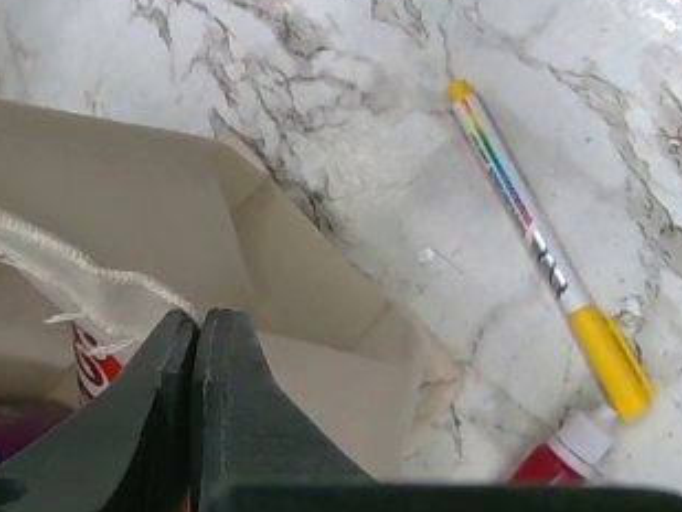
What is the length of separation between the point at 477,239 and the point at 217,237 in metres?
0.104

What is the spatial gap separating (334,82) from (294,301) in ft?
0.317

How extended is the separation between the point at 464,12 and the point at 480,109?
4.4cm

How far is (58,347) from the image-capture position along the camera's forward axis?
0.383 meters

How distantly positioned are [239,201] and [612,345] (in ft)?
0.509

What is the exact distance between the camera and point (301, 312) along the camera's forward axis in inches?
14.03

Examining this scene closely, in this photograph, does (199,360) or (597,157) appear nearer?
(199,360)

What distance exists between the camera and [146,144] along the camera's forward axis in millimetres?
279

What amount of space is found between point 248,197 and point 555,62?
134mm

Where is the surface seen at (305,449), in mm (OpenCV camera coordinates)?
(-4, 19, 88)

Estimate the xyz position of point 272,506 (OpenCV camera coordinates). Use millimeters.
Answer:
(-3, 10, 33)

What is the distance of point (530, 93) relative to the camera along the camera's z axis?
34.9cm

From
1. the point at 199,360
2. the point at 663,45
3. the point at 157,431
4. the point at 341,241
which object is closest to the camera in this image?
the point at 157,431

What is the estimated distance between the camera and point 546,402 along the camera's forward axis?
339 millimetres

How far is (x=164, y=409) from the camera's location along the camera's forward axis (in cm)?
9.9

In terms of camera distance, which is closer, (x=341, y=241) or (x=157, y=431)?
(x=157, y=431)

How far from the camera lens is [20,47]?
0.431 m

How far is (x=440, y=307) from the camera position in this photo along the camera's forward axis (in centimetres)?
35.4

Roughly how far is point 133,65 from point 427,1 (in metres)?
0.143

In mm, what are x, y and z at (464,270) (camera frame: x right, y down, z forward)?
(48, 5, 352)

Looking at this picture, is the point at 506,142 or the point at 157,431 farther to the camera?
the point at 506,142

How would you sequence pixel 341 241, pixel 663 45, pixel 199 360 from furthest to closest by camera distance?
pixel 341 241
pixel 663 45
pixel 199 360

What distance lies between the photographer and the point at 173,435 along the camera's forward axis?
0.296 feet
